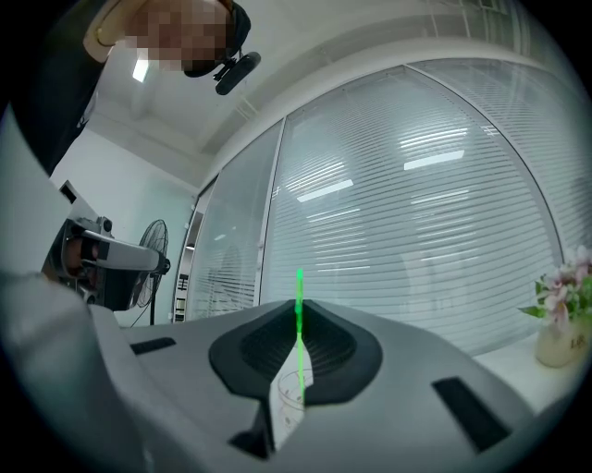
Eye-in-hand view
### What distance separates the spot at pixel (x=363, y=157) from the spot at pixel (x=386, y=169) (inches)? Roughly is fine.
About 4 inches.

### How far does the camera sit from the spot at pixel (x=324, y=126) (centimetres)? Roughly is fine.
Close to 68 centimetres.

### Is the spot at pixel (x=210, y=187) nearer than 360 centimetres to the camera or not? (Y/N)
Y

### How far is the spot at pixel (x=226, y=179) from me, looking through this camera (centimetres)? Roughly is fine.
Maybe 126 centimetres.

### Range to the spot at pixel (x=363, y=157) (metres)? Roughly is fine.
It's roughly 0.47 metres from the lens.

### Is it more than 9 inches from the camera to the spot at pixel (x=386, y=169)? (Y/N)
Y

